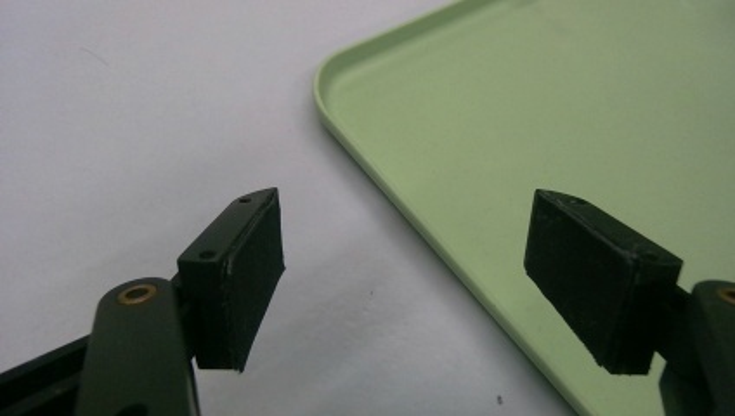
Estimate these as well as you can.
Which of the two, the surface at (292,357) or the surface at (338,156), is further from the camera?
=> surface at (338,156)
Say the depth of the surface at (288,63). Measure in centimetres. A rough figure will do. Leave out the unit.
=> 21
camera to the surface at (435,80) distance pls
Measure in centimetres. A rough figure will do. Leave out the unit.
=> 21
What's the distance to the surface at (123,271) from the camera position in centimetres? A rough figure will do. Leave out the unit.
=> 15
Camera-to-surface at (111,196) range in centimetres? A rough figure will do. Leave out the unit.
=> 16
